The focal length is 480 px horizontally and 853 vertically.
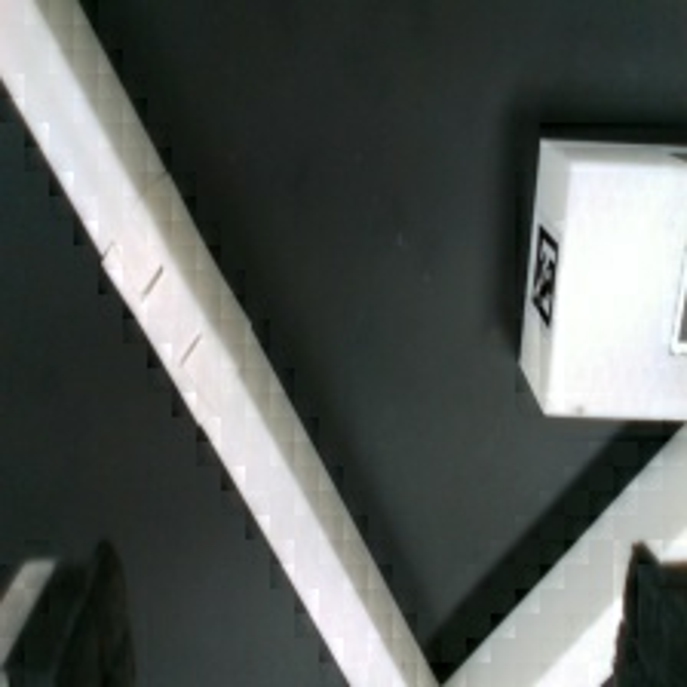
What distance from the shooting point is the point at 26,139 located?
0.203 metres

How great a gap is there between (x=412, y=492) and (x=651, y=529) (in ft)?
0.354

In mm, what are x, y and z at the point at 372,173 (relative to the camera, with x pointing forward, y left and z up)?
(207, -10, 40)

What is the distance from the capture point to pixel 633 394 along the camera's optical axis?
0.642 ft

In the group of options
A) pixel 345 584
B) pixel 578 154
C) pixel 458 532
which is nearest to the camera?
pixel 578 154

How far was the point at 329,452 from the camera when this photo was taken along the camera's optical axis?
0.234 m

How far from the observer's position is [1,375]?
0.225 metres

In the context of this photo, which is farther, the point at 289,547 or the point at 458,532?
the point at 458,532

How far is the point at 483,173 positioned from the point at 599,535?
0.119 m

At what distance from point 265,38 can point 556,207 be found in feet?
0.397

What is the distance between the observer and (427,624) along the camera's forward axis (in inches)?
10.03

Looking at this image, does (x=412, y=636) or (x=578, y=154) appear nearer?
(x=578, y=154)

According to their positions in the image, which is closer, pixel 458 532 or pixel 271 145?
pixel 271 145

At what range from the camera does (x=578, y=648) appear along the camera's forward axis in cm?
22.2

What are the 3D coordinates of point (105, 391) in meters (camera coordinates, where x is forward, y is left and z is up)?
(0.226, 0.113, -0.014)

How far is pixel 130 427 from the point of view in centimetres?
23.0

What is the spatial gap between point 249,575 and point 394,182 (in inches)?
5.23

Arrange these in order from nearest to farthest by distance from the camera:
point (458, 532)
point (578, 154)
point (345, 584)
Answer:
point (578, 154)
point (345, 584)
point (458, 532)

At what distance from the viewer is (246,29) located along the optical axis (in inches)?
7.68

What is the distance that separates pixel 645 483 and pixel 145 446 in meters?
0.240

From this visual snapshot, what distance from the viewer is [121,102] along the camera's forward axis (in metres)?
0.192

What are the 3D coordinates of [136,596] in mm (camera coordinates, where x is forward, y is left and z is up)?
(249, 109, -75)

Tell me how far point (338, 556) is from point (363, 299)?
0.065 m
